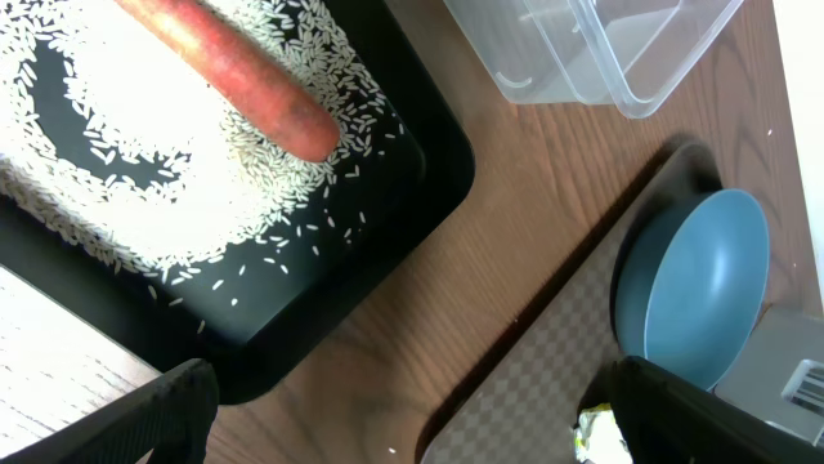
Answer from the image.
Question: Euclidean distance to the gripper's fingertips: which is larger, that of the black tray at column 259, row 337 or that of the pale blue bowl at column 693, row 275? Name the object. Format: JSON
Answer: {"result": "pale blue bowl"}

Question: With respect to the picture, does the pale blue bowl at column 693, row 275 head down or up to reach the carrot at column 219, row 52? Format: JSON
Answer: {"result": "up"}

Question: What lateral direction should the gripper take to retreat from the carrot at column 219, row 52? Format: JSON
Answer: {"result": "right"}

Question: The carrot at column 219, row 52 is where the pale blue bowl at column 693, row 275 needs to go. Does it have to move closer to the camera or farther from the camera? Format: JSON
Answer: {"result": "closer"}

